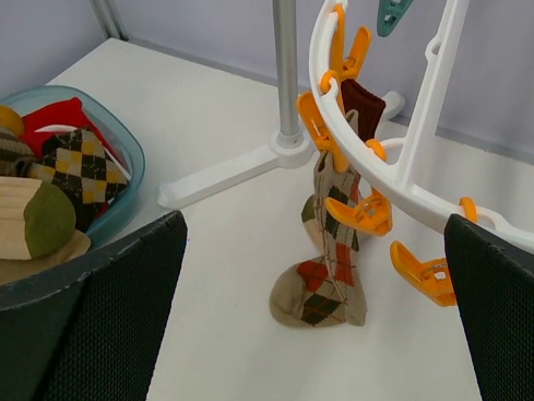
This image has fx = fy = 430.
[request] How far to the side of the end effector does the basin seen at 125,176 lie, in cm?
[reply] 21.2 to the left
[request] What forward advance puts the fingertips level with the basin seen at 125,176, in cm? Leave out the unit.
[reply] 21.3
